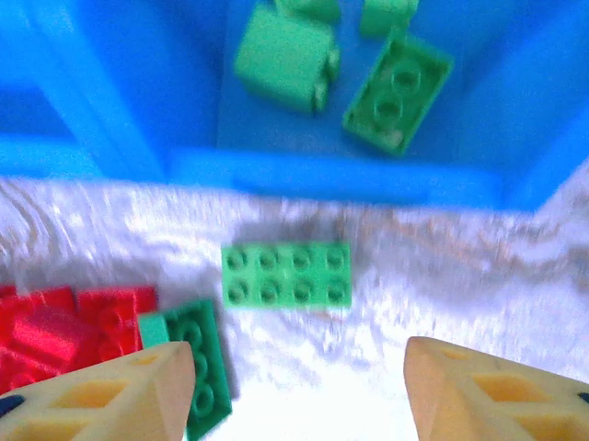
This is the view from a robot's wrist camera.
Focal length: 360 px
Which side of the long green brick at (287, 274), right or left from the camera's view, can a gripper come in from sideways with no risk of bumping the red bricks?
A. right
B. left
A
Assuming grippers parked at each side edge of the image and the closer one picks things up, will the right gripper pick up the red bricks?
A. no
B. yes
A
